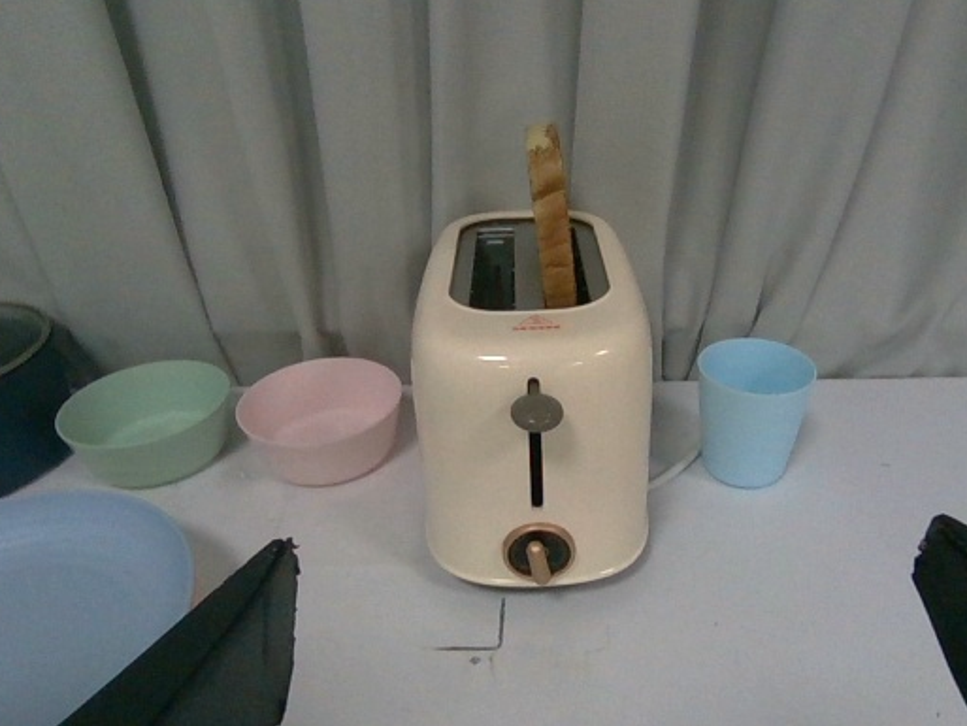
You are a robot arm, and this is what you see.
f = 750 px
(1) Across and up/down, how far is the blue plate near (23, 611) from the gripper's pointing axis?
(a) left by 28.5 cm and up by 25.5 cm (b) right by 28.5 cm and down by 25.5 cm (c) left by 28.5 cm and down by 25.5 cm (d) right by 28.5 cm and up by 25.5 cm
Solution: (c)
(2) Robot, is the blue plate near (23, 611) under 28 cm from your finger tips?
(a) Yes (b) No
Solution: (b)
